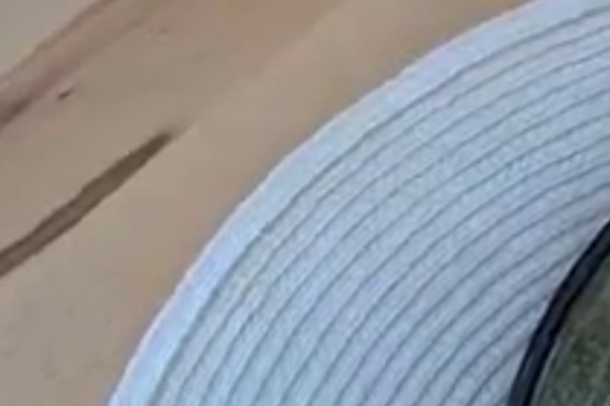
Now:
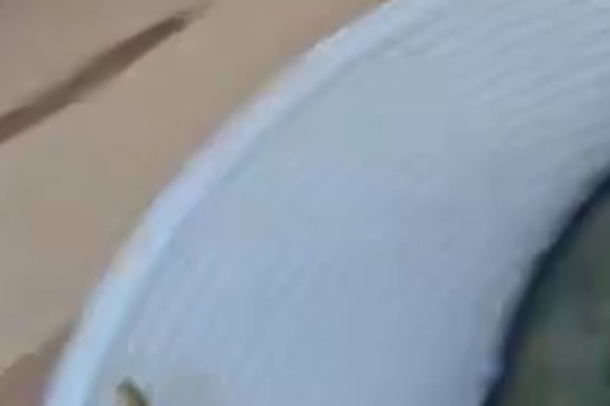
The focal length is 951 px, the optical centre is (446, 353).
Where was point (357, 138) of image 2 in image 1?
[347, 233]
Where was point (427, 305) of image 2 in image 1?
[433, 393]
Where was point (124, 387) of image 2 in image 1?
out of view
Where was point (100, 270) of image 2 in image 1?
[107, 392]
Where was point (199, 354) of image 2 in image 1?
out of view
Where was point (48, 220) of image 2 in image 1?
[52, 349]
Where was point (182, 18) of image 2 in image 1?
[166, 136]
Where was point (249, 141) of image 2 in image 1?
[241, 249]
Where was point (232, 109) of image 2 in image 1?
[221, 219]
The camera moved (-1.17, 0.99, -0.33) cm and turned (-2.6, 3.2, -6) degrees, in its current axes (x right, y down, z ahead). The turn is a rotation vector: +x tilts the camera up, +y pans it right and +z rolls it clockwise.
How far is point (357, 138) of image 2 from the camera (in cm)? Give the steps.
Match in image 1: (347, 233)
Lens distortion: small
With the camera's turn undone = (347, 233) rotated by (2.6, -3.2, 6) degrees = (308, 175)
Shift in x = 308 - 357 = -49 px
Pixels from centre = 308 - 446 = -138 px
Depth = (focal length × move right - pixels from centre × move ahead) / shift = (951 × (-1.17) - (-138) × (-0.33)) / (-49) = (-1112.67 - 45.54) / (-49) = -1158.21 / (-49) = 23.6 cm
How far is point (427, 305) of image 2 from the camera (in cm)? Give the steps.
Match in image 1: (433, 393)
Lens distortion: small
With the camera's turn undone = (433, 393) rotated by (2.6, -3.2, 6) degrees = (378, 346)
Shift in x = 378 - 427 = -49 px
Pixels from centre = 378 - 446 = -68 px
Depth = (focal length × move right - pixels from centre × move ahead) / shift = (951 × (-1.17) - (-68) × (-0.33)) / (-49) = (-1112.67 - 22.44) / (-49) = -1135.11 / (-49) = 23.2 cm
